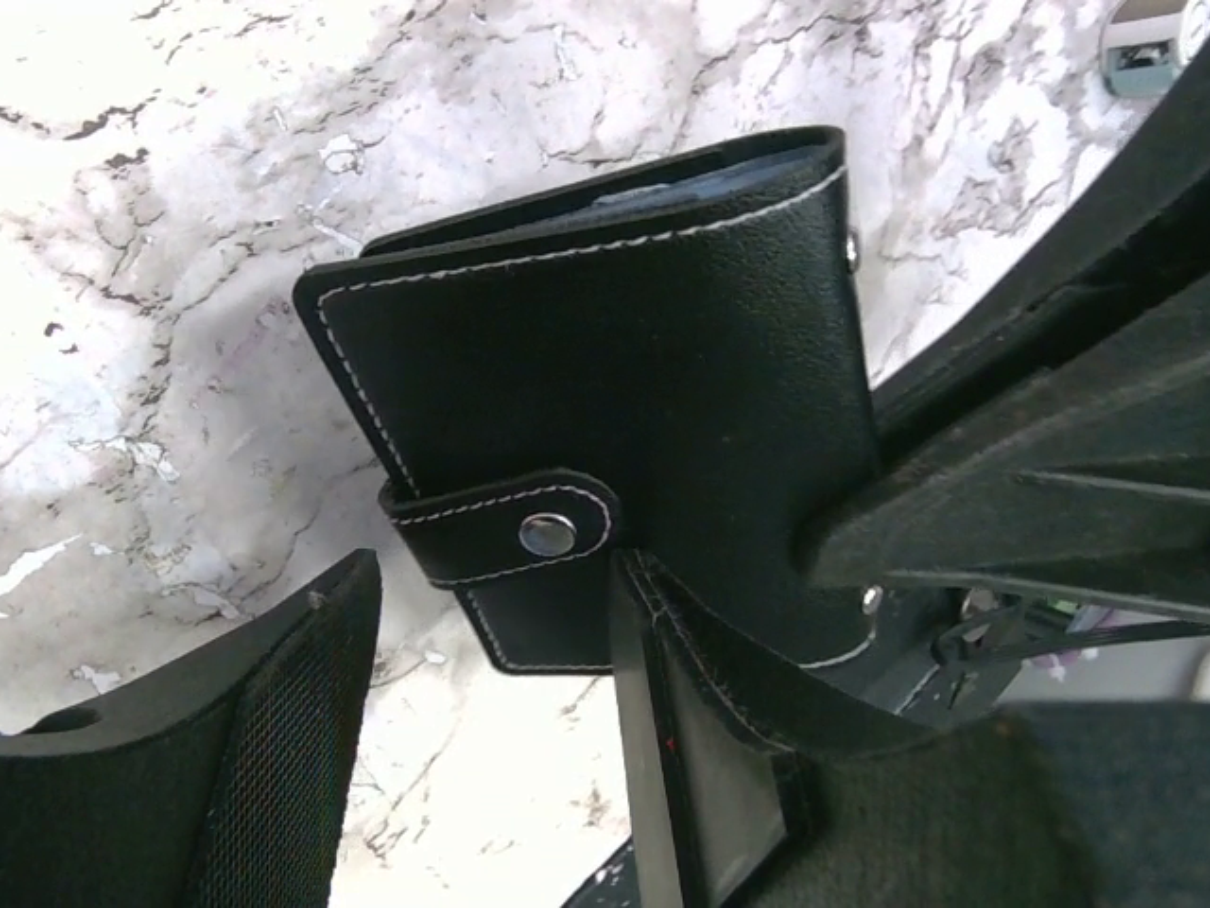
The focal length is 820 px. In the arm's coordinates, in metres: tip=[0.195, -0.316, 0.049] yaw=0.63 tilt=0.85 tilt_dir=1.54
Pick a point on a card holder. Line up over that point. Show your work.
Card holder: at (588, 349)
Spot straight below the gripper: (493, 566)
Gap right in the image ≈ -0.002 m
Gap up in the image ≈ 0.042 m
Image right, in the arm's axes = (cos(yaw), sin(yaw)) = (cos(0.63), sin(0.63)) = (0.808, 0.589)
Image up, in the arm's axes = (-sin(yaw), cos(yaw)) = (-0.589, 0.808)
Move = gap right × image right + gap up × image up = -0.002 × (0.808, 0.589) + 0.042 × (-0.589, 0.808) = (-0.026, 0.033) m
Target = tip + move = (0.195, -0.316) + (-0.026, 0.033) = (0.169, -0.283) m
Distance to move = √((-0.026)² + 0.033²) = 0.042 m
Already lined up (within 0.02 m)? 0.042 ≥ 0.02, so no
